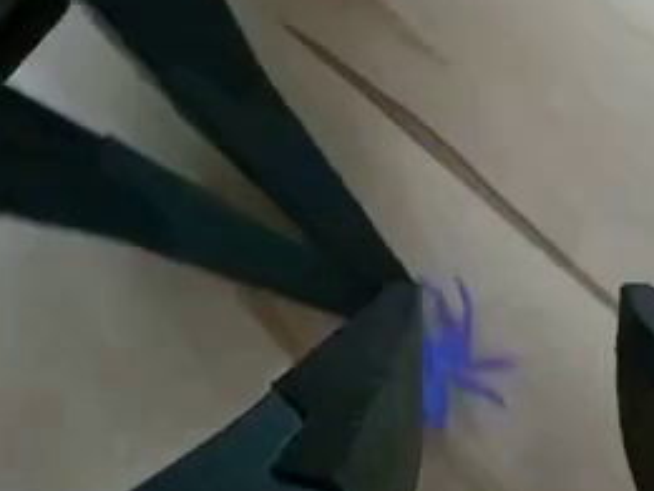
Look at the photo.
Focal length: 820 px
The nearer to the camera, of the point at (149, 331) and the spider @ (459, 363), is the spider @ (459, 363).
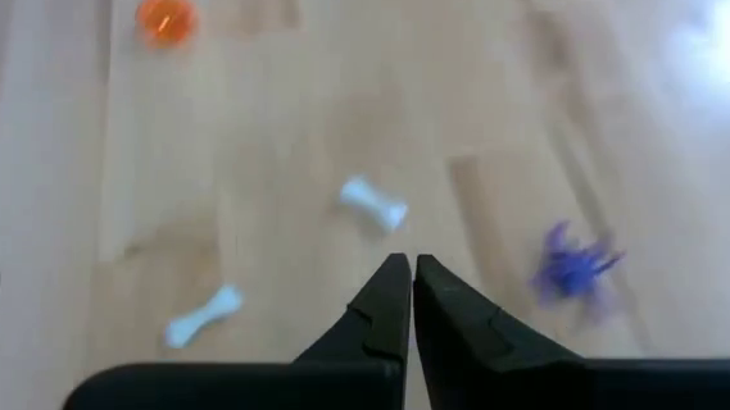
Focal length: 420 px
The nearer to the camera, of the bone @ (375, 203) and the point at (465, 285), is the point at (465, 285).
